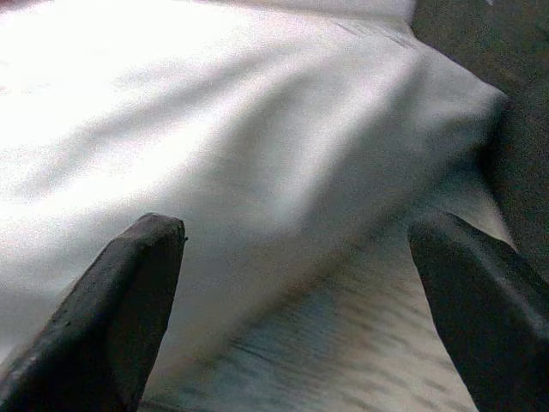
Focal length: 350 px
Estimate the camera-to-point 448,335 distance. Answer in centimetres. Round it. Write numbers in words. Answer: Eight centimetres
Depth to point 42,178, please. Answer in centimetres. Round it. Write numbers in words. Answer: Seventeen centimetres
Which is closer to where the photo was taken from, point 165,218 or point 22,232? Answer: Point 165,218
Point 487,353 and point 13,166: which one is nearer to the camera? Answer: Point 487,353
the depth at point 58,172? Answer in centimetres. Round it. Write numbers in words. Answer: Eighteen centimetres
